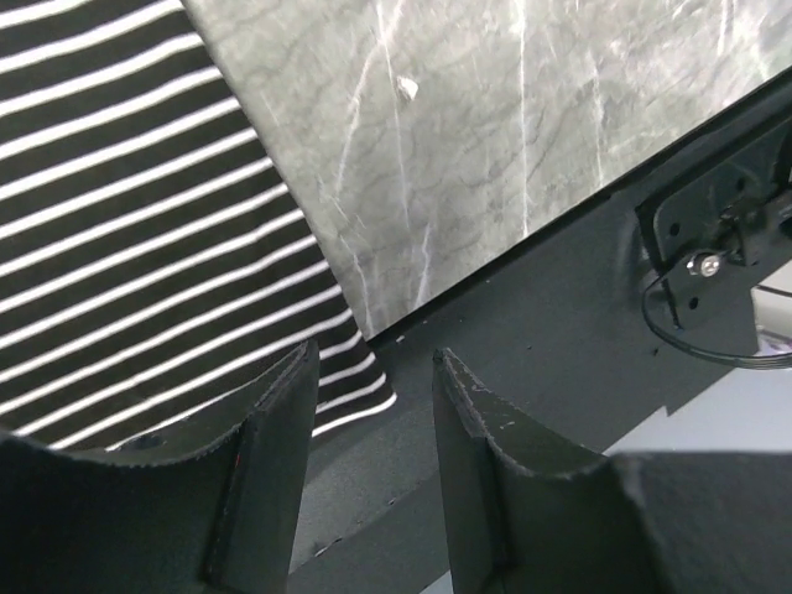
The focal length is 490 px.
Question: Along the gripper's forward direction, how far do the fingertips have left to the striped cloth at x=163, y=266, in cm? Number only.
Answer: 2.6

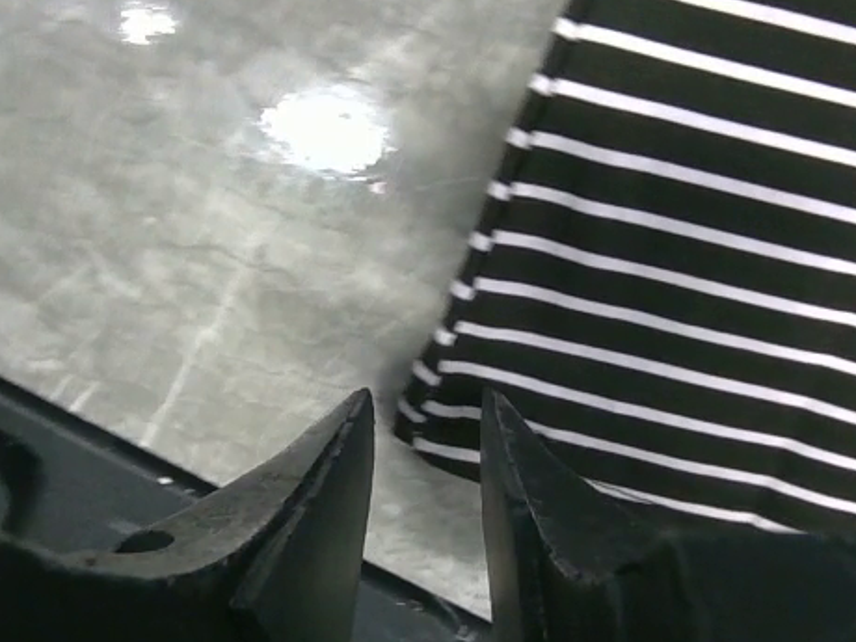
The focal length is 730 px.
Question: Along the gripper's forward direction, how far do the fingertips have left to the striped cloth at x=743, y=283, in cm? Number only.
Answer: 1.5

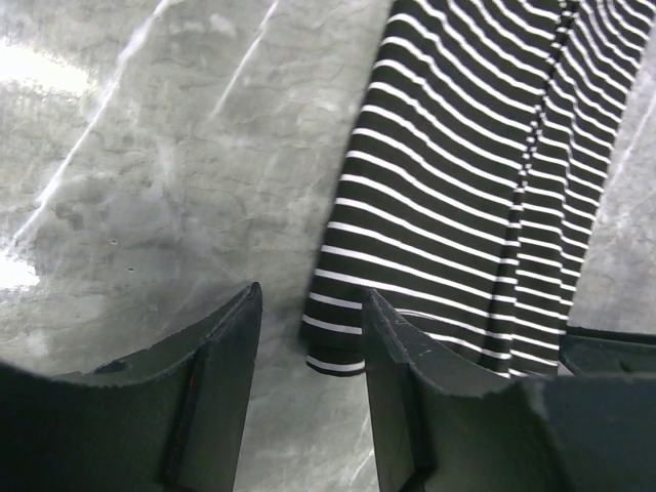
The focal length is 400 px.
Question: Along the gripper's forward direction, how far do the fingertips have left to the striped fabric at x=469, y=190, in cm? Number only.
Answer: 6.7

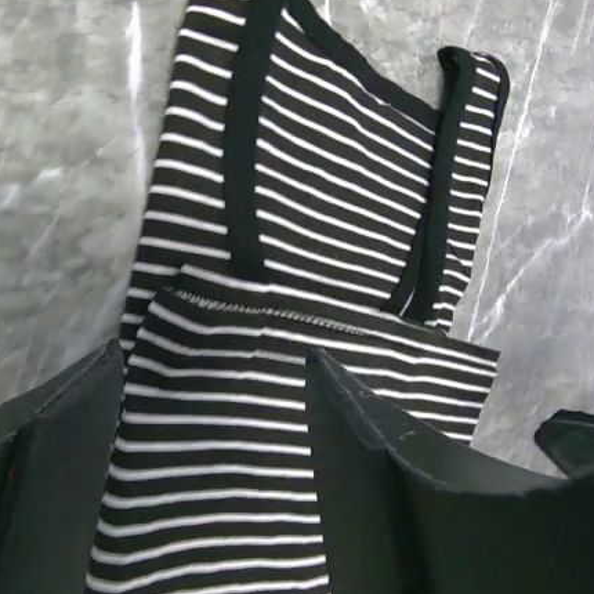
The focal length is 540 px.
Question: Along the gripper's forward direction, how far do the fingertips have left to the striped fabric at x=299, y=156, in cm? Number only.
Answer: 11.9

